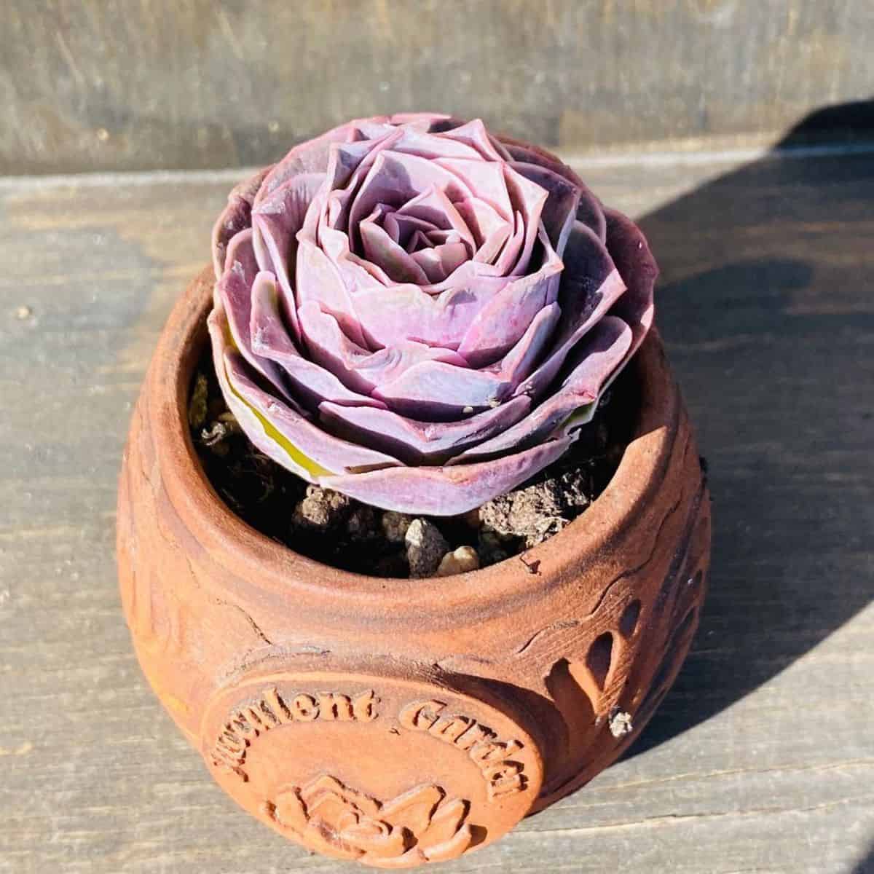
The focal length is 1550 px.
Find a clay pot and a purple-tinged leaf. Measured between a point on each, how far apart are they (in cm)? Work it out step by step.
Clay pot: pixel (406, 655), depth: about 21.8 cm
Purple-tinged leaf: pixel (446, 481), depth: about 21.4 cm
Difference across the image: about 2.5 cm
Depth difference = 21.8 - 21.4 = 0.4 cm
Total distance = sqrt(difference across the image^2 + depth difference^2) = sqrt(2.5^2 + 0.4^2) = 2.5 cm
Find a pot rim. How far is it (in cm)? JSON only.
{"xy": [394, 591], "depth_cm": 21.6}
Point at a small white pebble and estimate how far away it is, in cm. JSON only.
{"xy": [424, 547], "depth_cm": 23.3}
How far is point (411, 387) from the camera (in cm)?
21.3
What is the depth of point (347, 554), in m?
0.238
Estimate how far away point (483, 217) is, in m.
0.219
